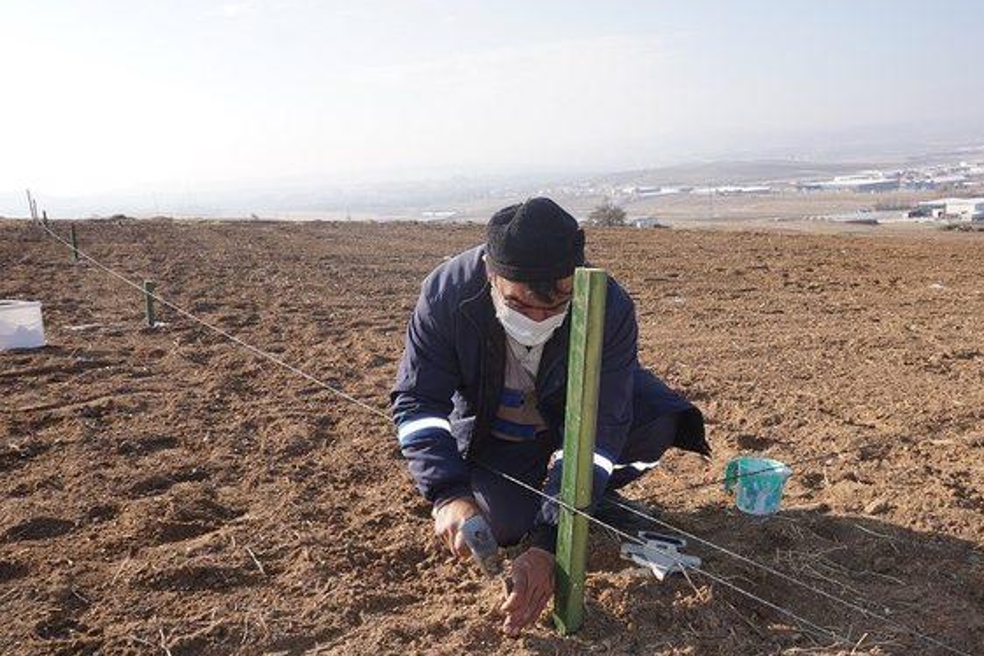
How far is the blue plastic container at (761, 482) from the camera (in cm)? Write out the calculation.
Opposite edges: (724, 473), (791, 473)
True size ≈ 27.1 cm
Apparent size = 791 - 724 = 67 px
Focal length ≈ 820 px
Distance = focal length × true size / apparent size = 820 × 27.1 / 67 = 331.7 cm
